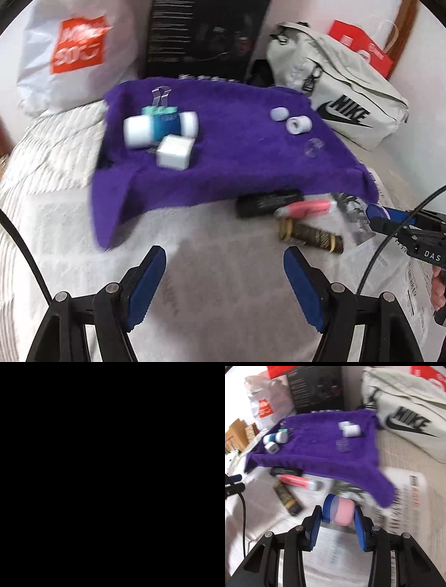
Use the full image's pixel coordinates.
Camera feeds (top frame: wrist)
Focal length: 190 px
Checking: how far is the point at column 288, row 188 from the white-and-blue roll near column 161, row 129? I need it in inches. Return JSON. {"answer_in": 5.8}
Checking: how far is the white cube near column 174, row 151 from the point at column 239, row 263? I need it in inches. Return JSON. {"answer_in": 4.6}
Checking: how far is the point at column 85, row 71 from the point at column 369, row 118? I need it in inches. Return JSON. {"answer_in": 20.9}
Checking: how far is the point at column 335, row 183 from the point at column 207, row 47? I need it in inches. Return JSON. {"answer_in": 12.3}
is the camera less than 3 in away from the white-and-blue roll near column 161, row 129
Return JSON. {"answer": false}
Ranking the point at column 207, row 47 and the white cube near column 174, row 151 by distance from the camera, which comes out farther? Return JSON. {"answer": "point at column 207, row 47"}
